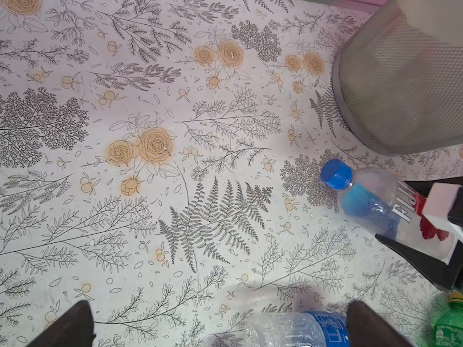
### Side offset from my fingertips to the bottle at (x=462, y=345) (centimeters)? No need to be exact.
Approximately 32 cm right.

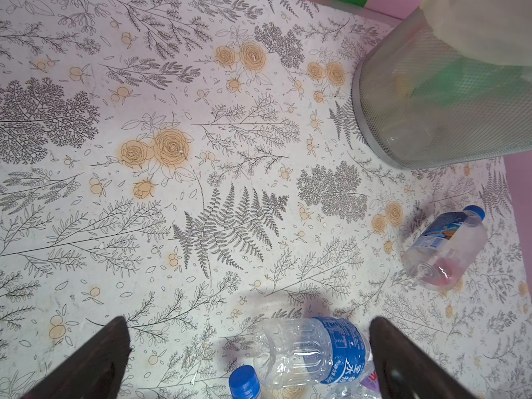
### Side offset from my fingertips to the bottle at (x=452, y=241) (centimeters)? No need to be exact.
Approximately 30 cm right.

